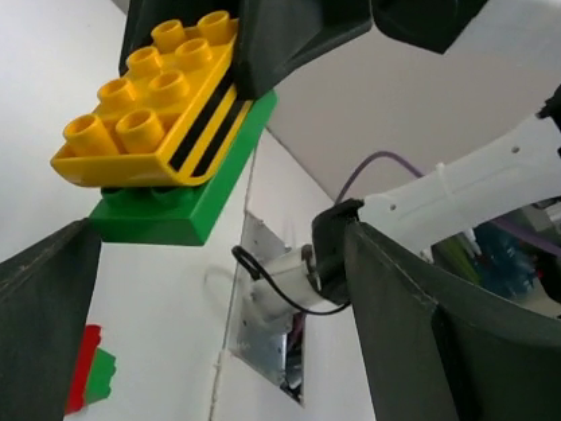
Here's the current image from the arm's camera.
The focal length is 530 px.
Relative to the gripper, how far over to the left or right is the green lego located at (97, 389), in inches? The lateral offset of the green lego located at (97, 389) from the gripper fingertips is 3.7in left.
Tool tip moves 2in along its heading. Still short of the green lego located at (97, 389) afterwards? No
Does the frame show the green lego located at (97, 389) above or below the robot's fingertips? The green lego located at (97, 389) appears below the robot's fingertips in the frame.
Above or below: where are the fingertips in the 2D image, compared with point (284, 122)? The fingertips appear below point (284, 122) in the 2D image.
